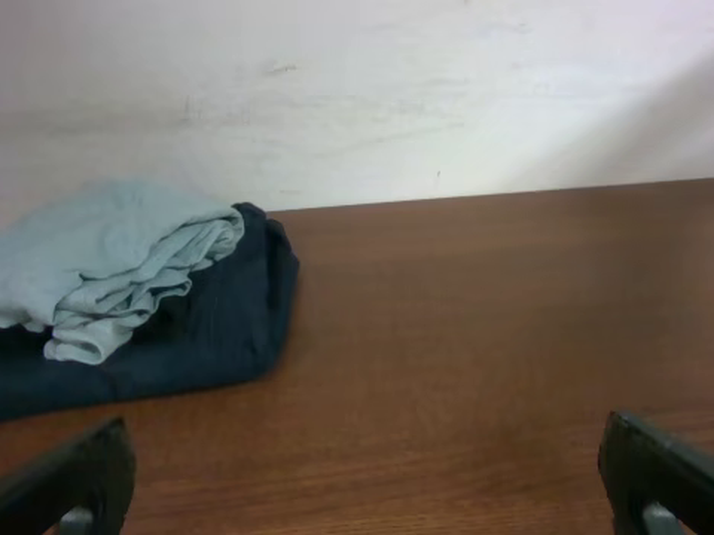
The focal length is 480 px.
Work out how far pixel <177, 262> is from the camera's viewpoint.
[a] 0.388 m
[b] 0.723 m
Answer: a
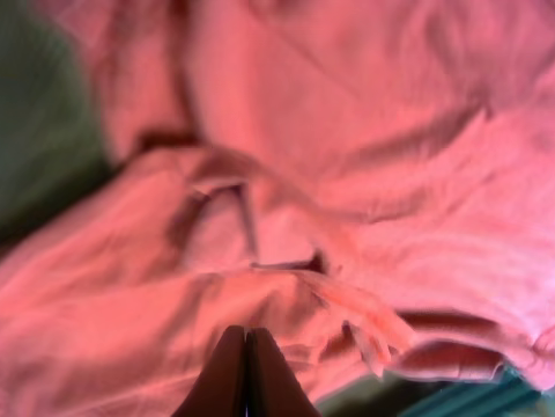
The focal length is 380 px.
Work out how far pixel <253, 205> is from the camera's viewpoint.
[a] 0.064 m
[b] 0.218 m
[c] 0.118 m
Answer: b
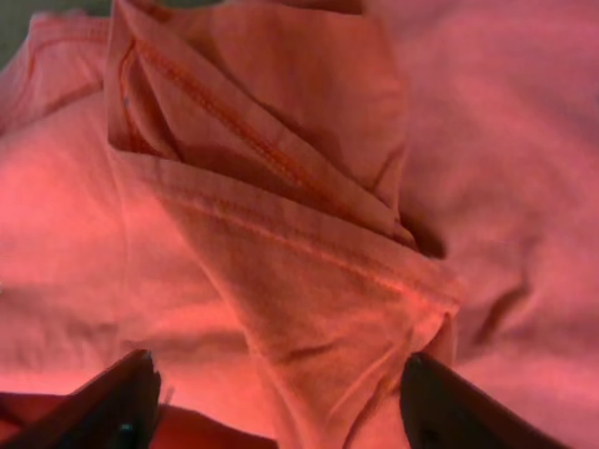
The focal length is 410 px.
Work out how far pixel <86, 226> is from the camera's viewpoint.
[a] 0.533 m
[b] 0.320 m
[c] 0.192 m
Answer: c
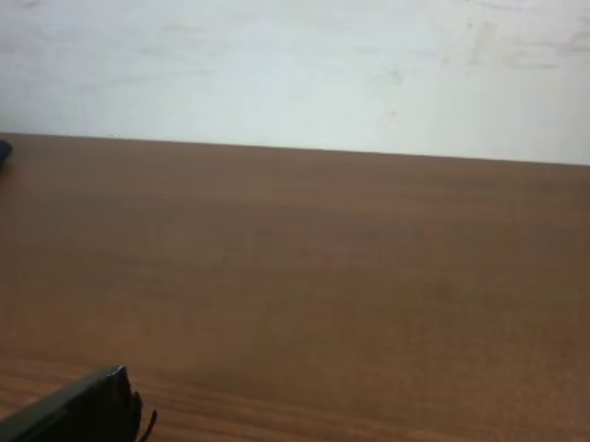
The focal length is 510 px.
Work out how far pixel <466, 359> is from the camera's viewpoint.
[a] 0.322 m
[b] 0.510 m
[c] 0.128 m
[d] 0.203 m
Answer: a
